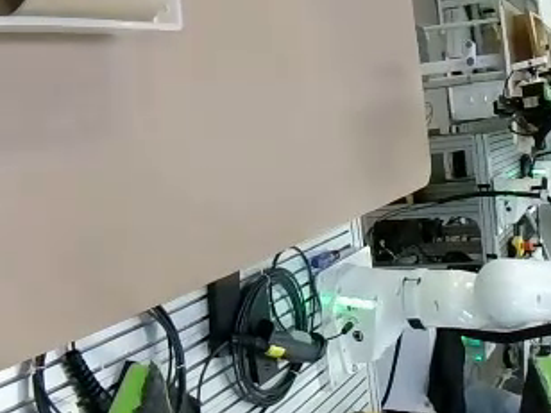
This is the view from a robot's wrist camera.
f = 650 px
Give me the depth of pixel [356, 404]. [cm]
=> 130.0 cm
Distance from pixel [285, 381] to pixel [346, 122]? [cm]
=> 43.9 cm
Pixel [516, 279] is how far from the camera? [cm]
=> 102.8 cm
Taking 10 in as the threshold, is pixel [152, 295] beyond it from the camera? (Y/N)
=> Y
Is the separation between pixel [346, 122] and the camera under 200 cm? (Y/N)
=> Y
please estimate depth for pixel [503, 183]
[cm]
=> 255.5 cm
